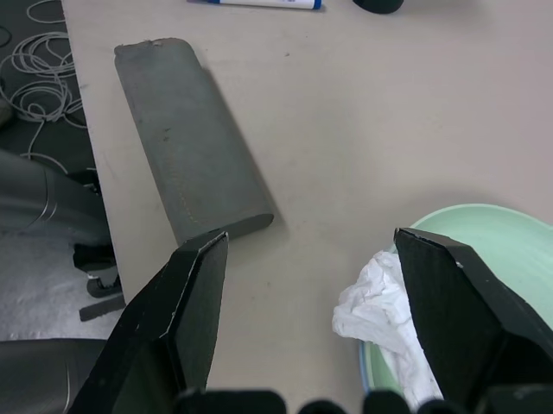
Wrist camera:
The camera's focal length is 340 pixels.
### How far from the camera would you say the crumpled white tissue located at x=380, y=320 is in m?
~0.163 m

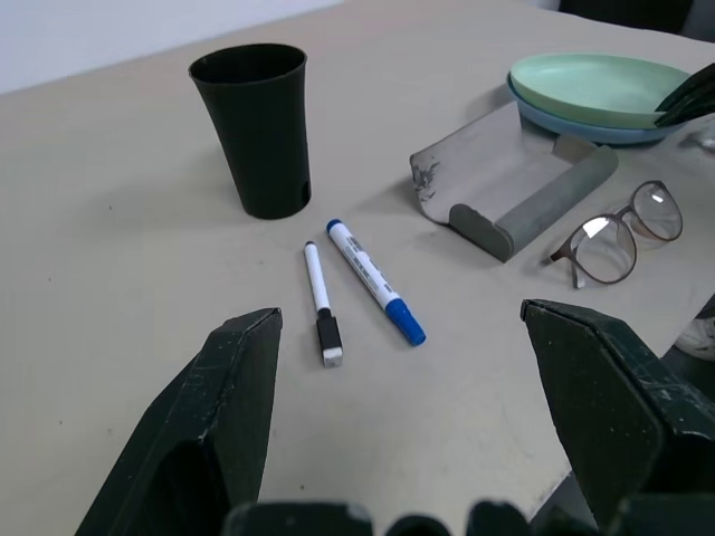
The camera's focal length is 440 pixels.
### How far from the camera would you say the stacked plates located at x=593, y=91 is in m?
~0.502 m

